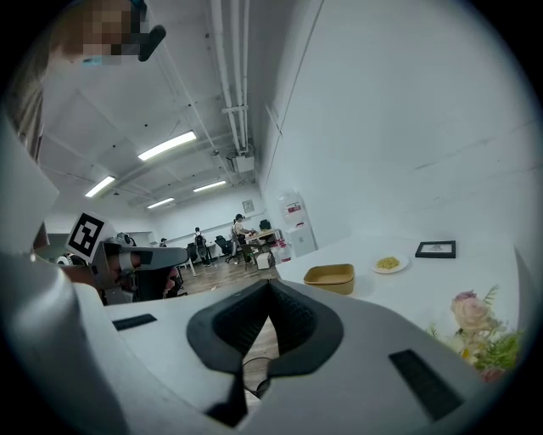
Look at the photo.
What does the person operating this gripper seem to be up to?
Probably handling items on the white table

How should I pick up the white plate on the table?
Keep it level so the food doesn't spill

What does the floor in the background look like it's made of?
Wood or wood-look planks

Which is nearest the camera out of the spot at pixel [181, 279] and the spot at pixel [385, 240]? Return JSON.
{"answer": "spot at pixel [385, 240]"}

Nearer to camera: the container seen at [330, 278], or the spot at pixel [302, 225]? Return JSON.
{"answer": "container seen at [330, 278]"}

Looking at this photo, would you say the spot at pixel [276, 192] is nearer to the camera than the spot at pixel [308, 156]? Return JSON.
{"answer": false}

